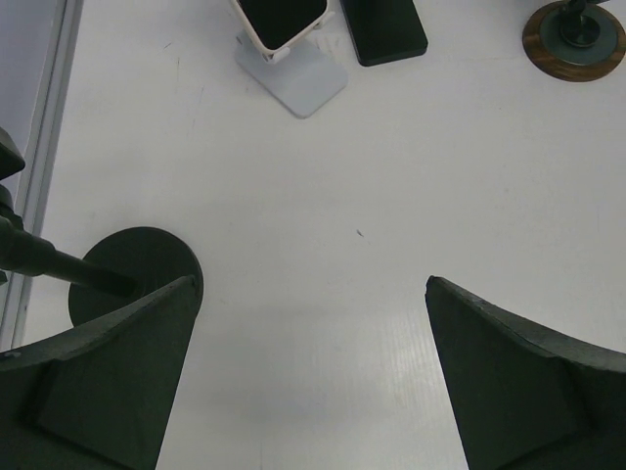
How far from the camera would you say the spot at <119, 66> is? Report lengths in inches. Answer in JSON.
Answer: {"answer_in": 15.8}
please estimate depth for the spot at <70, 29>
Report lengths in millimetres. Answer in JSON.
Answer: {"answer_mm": 449}
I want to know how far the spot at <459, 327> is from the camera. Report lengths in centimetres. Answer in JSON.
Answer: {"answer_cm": 11.6}
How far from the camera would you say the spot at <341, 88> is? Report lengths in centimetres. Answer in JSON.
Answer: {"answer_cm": 37.1}
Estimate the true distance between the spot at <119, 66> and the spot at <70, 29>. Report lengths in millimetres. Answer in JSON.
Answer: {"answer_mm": 116}
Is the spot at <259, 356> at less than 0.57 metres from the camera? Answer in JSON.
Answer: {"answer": true}
